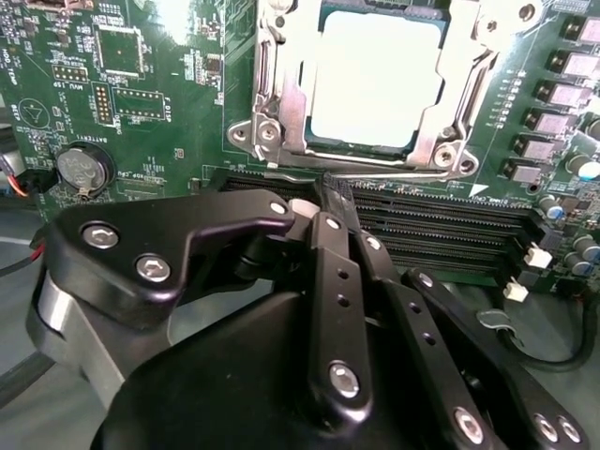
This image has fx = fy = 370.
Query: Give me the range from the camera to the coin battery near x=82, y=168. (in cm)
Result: 15.6 cm.
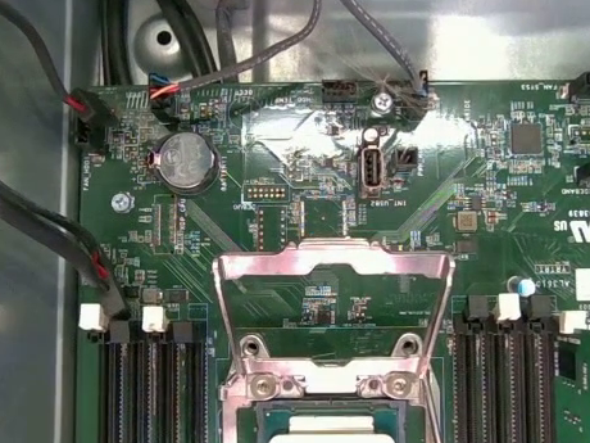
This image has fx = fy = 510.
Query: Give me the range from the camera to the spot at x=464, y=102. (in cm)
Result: 18.6 cm.
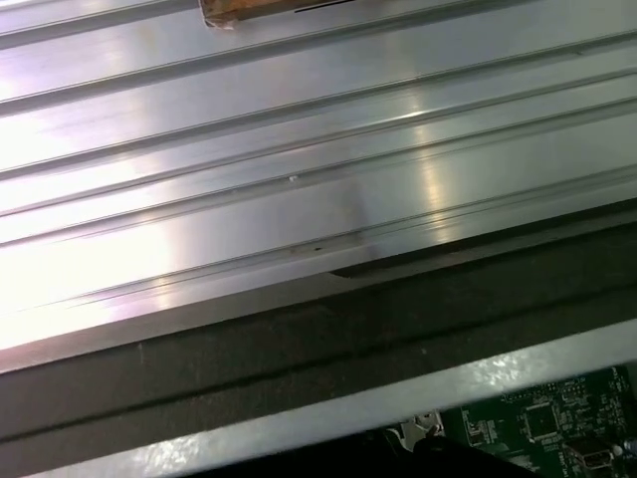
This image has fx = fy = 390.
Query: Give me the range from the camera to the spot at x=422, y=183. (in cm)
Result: 23.8 cm.
